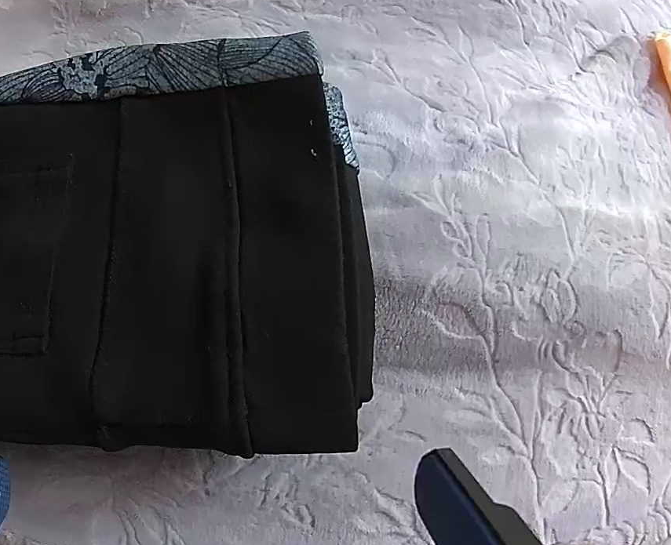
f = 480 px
Which is more close to camera, the lilac bedspread at <497, 220> or the point at <11, 154>? (Use 'not visible' if it's out of view.)

the point at <11, 154>

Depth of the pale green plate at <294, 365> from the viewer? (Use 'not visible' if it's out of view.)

not visible

